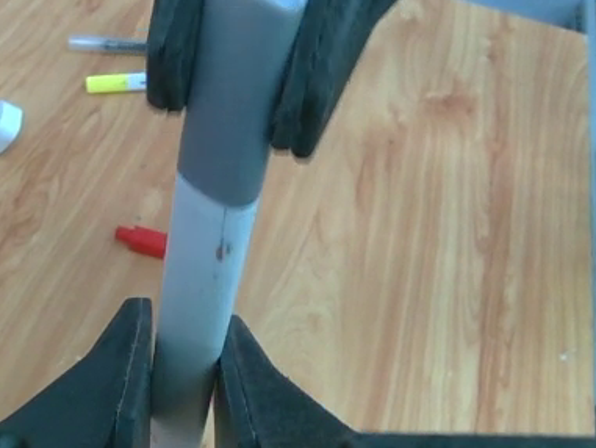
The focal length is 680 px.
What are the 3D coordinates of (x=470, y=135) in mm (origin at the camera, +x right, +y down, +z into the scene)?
(130, -68, 553)

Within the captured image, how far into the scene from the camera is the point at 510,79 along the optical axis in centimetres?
61.0

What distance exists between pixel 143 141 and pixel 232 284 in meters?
0.388

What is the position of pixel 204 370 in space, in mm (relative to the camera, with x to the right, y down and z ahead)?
(-16, 25, 116)

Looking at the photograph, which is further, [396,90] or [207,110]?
[396,90]

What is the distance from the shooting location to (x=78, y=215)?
1.382 feet

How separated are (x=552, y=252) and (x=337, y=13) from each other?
0.452 m

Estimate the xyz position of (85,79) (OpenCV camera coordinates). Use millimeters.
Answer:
(-163, -111, 500)

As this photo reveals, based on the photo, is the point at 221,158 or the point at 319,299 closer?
the point at 221,158

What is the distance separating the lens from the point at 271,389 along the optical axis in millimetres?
96

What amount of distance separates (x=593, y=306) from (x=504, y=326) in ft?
0.231

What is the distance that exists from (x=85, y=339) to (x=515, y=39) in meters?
0.478

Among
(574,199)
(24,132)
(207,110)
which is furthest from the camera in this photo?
(574,199)

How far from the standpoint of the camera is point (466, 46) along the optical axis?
0.629m

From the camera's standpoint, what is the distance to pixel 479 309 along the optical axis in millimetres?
448

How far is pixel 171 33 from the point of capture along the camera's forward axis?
7.7cm

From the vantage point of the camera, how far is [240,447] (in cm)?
7.4

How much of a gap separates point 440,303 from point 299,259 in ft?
0.302

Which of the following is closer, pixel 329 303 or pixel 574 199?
pixel 329 303

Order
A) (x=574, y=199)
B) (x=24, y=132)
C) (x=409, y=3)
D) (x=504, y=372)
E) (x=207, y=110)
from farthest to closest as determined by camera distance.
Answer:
1. (x=409, y=3)
2. (x=574, y=199)
3. (x=24, y=132)
4. (x=504, y=372)
5. (x=207, y=110)

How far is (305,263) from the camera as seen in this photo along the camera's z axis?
17.29 inches

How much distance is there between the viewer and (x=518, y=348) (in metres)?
0.436

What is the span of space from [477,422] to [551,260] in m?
0.142
